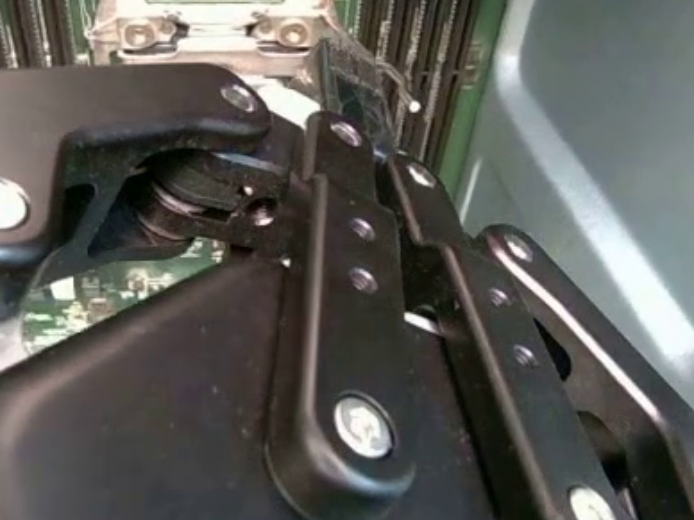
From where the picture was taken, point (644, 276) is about 7.0in away.
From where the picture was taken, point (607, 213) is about 7.6in away.
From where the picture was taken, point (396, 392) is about 3.0in away.
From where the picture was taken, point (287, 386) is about 2.9in away.
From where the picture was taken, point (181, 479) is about 2.5in away.
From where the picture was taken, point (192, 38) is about 8.3in away.
